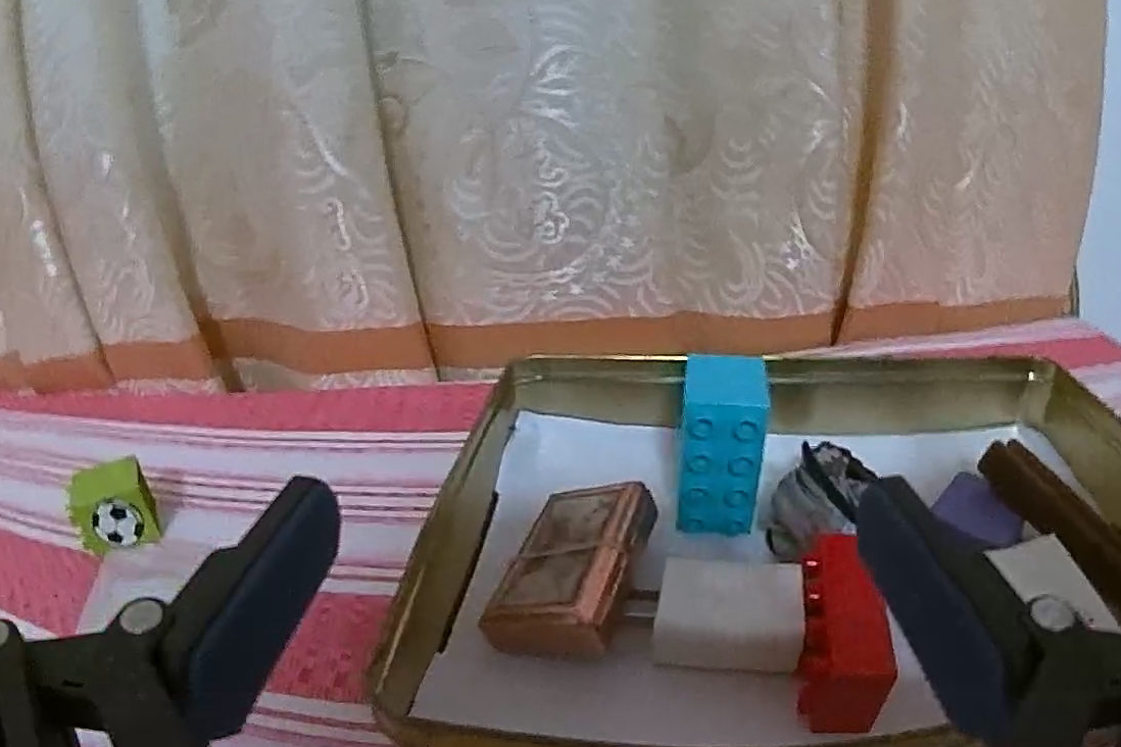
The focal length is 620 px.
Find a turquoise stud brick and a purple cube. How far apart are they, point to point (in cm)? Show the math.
Turquoise stud brick: at (724, 391), depth ≈ 22.5 cm
Purple cube: at (968, 506), depth ≈ 20.8 cm
Offset across the image ≈ 11.3 cm
Depth offset = 22.5 − 20.8 = 1.7 cm
Total distance = √(offset across the image² + depth offset²) = √(11.3² + 1.7²) = 11.4 cm
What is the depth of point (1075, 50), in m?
0.327
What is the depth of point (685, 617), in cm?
17.3
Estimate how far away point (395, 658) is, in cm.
13.9
